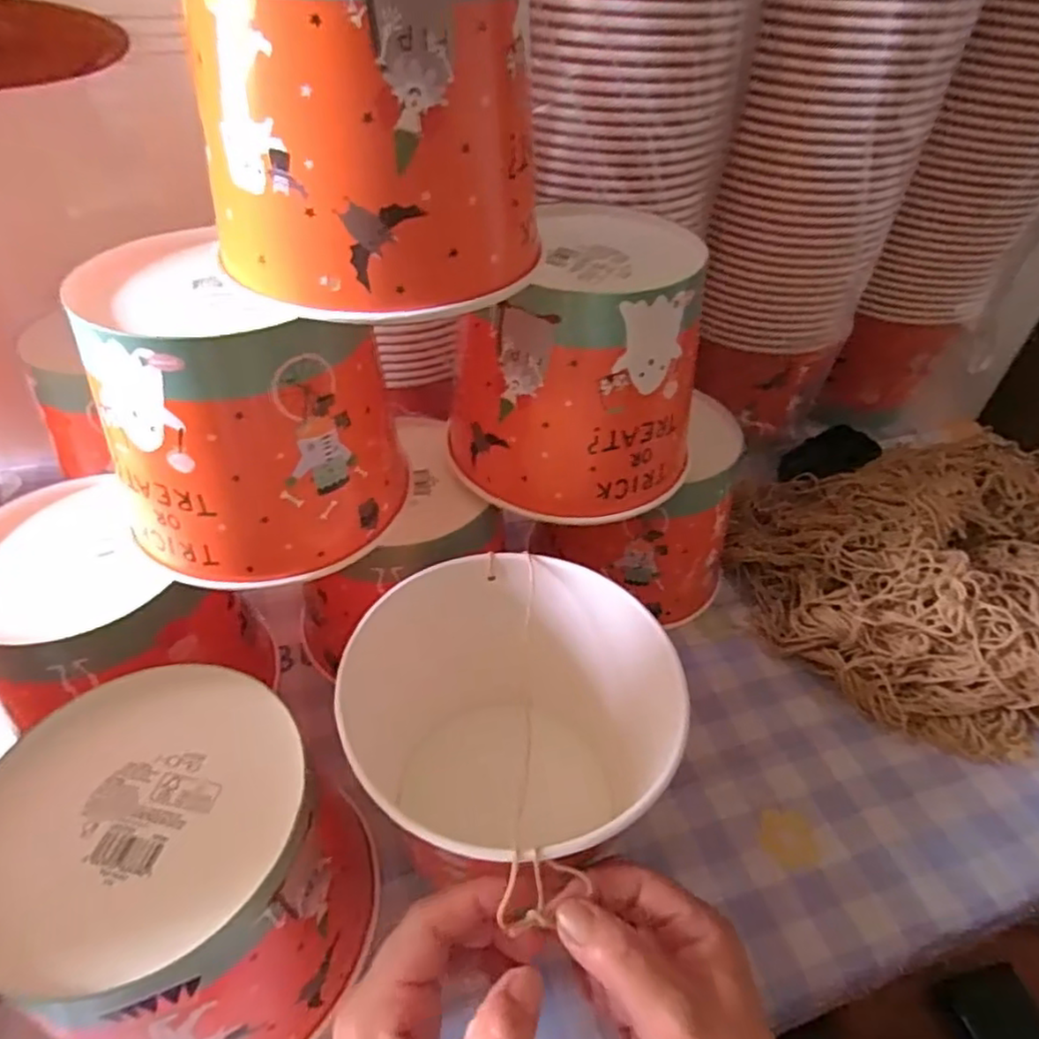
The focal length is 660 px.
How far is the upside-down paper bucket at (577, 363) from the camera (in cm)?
39.3
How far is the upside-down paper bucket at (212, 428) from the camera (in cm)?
35.6
